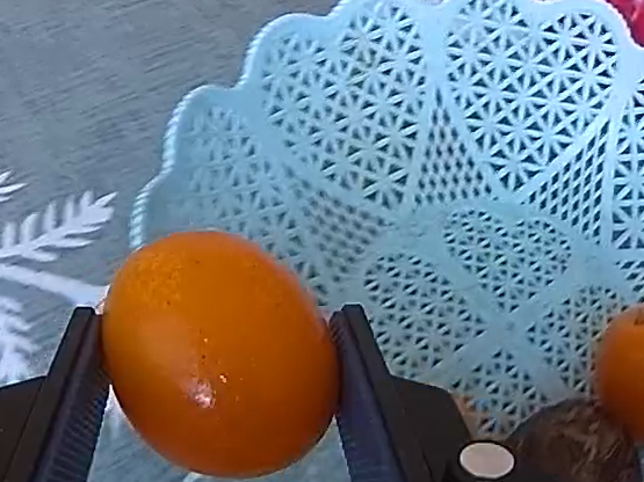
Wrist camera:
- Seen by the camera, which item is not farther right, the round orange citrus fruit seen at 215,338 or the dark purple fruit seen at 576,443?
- The round orange citrus fruit.
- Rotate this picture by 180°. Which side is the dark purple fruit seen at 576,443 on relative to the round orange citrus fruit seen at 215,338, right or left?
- Left.
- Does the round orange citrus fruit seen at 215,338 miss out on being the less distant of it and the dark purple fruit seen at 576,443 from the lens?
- No.
